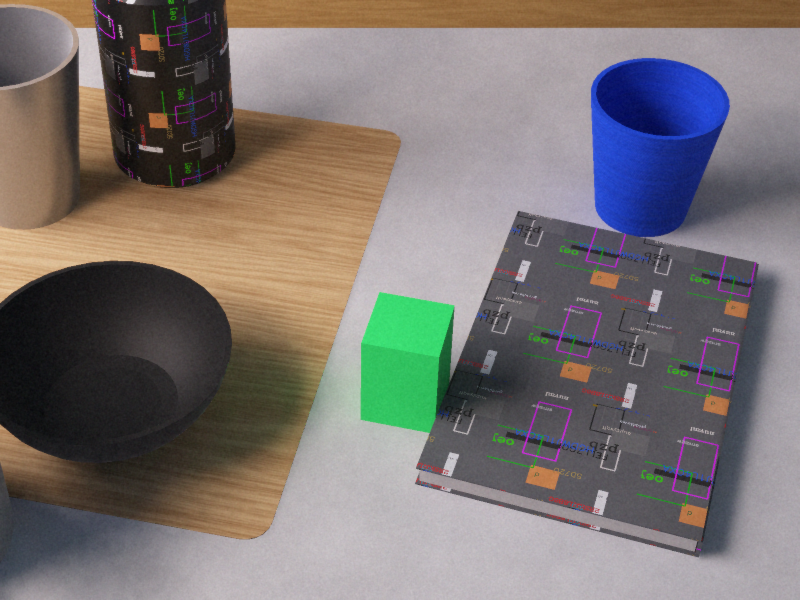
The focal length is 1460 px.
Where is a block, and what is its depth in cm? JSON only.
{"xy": [406, 361], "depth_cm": 70.3}
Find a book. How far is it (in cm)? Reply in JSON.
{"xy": [596, 383], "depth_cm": 74.4}
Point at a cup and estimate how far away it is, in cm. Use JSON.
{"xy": [649, 165], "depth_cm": 80.1}
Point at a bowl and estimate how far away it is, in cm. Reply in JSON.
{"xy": [109, 359], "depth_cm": 75.8}
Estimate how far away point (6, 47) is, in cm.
82.7
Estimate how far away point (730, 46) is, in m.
0.992
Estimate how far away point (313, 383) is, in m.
0.756
